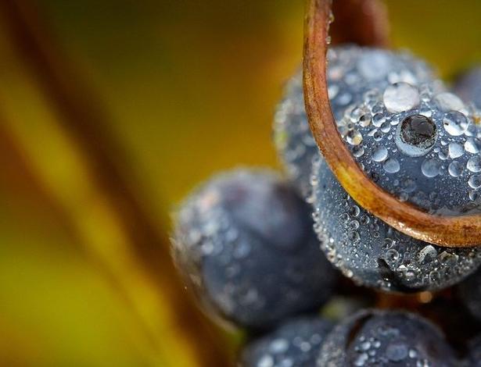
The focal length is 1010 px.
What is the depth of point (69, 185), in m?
0.099
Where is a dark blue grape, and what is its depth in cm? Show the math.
Pixel: (251, 249)
Edge pixels: (199, 188), (304, 310)
Size in pixels = √((304 - 199)² + (310 - 188)²) = 161 px
Real size ≈ 1.5 cm
Depth = focal length · real size / size in pixels = 1010 · 1.5 / 161 = 9.4 cm
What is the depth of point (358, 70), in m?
0.085
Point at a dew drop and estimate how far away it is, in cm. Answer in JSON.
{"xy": [400, 97], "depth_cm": 7.5}
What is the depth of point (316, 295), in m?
0.092
